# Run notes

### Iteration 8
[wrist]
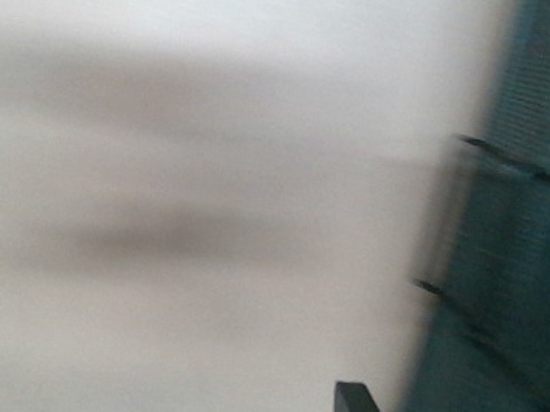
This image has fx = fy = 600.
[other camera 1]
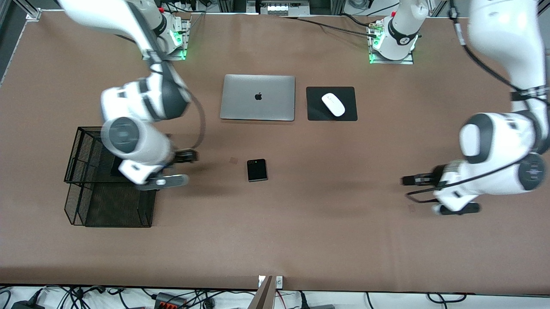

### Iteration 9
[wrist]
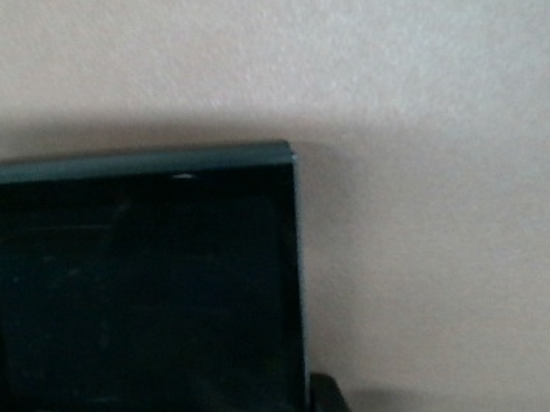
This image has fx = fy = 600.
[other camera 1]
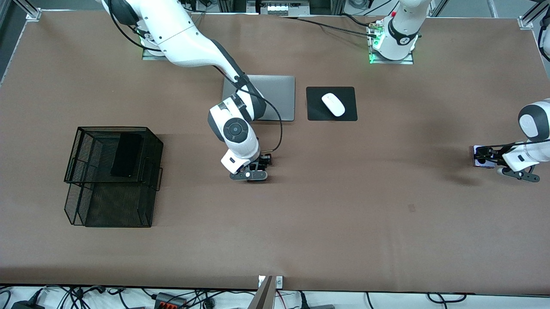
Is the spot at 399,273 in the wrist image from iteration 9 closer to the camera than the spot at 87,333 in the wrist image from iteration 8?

Yes

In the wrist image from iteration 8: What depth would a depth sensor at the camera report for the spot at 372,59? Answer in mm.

323 mm


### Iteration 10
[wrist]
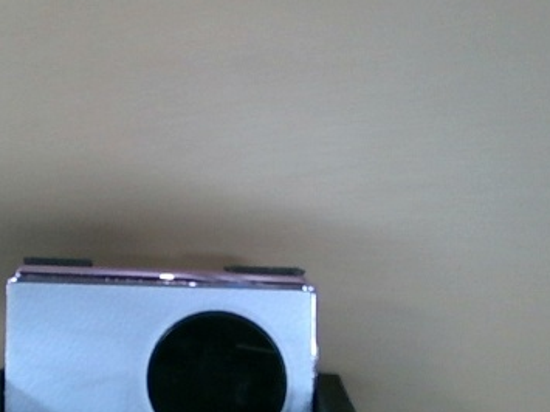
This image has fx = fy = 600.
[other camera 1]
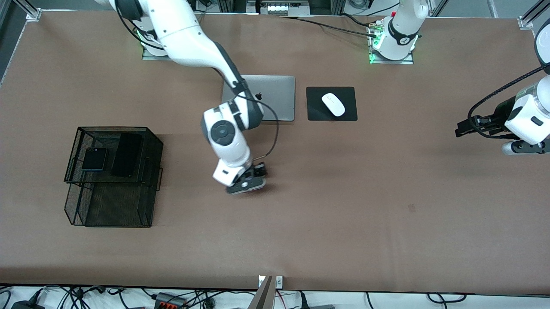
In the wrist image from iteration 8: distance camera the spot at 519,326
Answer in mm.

267 mm

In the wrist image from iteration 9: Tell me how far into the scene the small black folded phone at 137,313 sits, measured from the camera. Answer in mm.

129 mm

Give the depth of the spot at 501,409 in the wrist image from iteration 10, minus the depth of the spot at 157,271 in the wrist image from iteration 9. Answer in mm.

72 mm

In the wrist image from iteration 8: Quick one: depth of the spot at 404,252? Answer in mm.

362 mm

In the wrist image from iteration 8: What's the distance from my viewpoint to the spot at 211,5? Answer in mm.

301 mm

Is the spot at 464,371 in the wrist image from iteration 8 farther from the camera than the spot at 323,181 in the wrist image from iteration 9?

Yes

